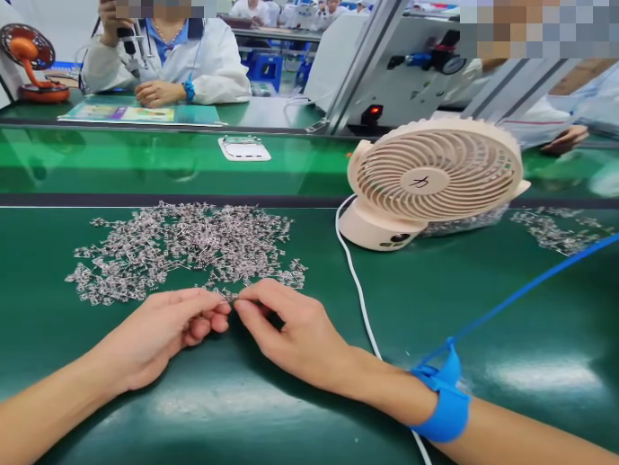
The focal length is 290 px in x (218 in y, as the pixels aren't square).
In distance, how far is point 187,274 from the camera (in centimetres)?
28.9

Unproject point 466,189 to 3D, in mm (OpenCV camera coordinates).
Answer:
(136, -54, 323)

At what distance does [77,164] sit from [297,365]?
1.00 m

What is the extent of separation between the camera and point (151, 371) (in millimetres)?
185

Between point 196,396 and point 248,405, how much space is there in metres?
0.04

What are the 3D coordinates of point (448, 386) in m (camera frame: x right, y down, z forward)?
(0.089, 0.141, 0.245)

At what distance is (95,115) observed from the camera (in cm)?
56.2

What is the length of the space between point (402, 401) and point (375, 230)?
0.22m

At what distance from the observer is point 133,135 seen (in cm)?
77.5

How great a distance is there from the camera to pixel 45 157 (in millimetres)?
648

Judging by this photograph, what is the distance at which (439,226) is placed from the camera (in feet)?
1.50

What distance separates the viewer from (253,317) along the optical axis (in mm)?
230

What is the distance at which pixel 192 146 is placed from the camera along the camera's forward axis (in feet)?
3.62

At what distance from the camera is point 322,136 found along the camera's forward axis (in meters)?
0.74

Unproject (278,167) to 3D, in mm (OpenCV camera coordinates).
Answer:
(-125, -338, 1139)
